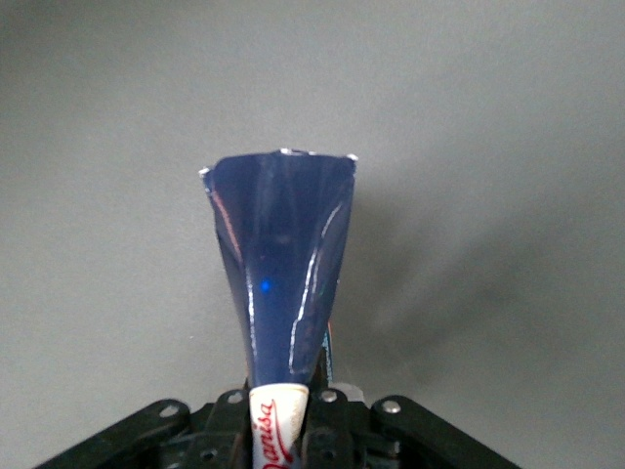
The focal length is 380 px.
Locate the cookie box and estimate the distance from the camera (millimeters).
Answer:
(284, 254), 118 millimeters

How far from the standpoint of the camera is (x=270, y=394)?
4.23 inches

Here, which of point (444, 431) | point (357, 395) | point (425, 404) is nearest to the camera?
point (444, 431)

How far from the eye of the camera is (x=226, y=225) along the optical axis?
12.1cm

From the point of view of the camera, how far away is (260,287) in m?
0.116

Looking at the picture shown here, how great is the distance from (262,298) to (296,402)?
3.1cm

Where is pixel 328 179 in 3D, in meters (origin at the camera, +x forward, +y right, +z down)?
(0.125, 0.004, -0.020)

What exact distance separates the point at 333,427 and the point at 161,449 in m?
0.049

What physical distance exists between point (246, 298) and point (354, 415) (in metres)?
0.047

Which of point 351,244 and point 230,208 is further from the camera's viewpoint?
point 351,244

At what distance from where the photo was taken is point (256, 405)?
0.108 meters

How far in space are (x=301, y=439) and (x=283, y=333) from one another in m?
0.030

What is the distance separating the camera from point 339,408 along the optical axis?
0.107 meters

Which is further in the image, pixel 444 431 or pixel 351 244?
pixel 351 244

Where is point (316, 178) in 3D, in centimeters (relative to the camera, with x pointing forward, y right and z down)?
(12.4, 0.1, -2.0)

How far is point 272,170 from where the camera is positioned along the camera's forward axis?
0.121m

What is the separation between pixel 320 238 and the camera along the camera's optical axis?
12.1 cm

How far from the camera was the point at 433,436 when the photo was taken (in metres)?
0.095
